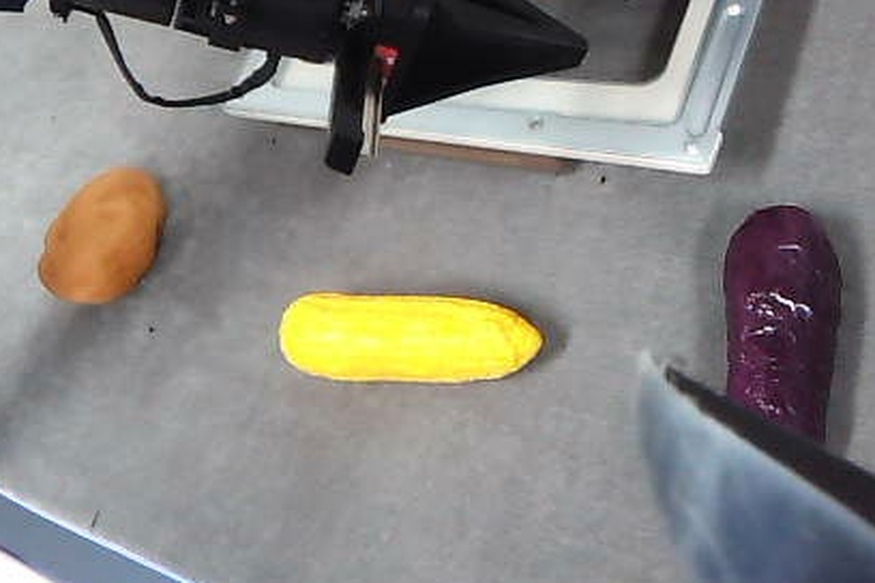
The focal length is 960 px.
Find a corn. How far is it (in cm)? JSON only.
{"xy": [419, 339], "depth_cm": 45.2}
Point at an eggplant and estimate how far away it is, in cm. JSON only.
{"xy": [781, 275], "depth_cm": 38.3}
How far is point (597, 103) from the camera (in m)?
0.456
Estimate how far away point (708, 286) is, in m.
0.436
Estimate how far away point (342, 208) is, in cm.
55.9
